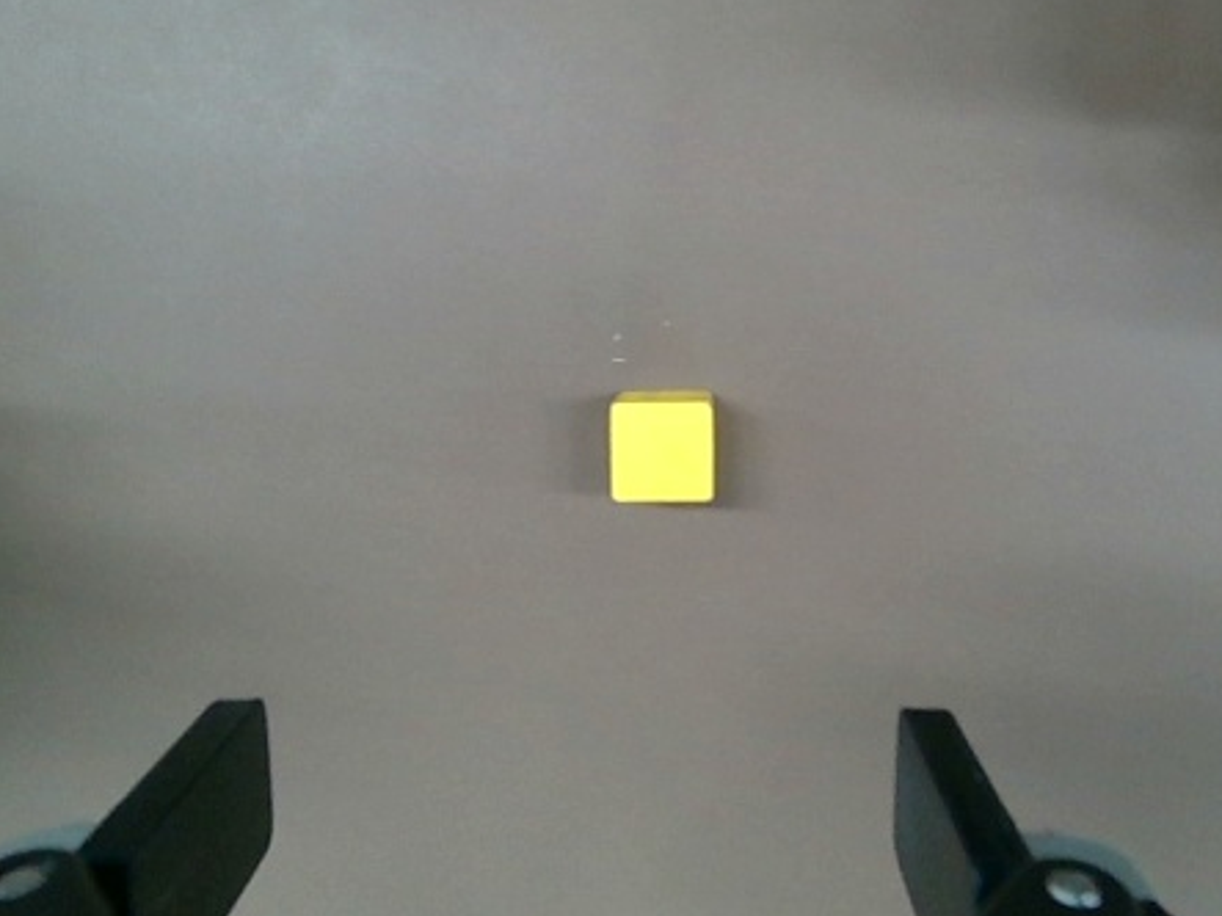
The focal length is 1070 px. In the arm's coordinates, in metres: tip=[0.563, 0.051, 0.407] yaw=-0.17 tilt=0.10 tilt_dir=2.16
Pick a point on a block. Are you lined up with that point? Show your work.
Block: at (663, 451)
Where the gripper would land: (685, 436)
Offset right in the picture ≈ -0.011 m
Offset up in the picture ≈ -0.008 m
Picture right, in the arm's axes = (cos(yaw), sin(yaw)) = (cos(-0.17), sin(-0.17)) = (0.986, -0.169)
Picture up, in the arm's axes = (-sin(yaw), cos(yaw)) = (0.169, 0.986)
Move = offset right · picture right + offset up · picture up = -0.011 · (0.986, -0.169) + (-0.008) · (0.169, 0.986) = (-0.012, -0.006) m
Target = tip + move = (0.563, 0.051) + (-0.012, -0.006) = (0.551, 0.045) m
Distance to move = √((-0.012)² + (-0.006)²) = 0.013 m
Lined up (within 0.02 m)? 0.013 < 0.02, so yes
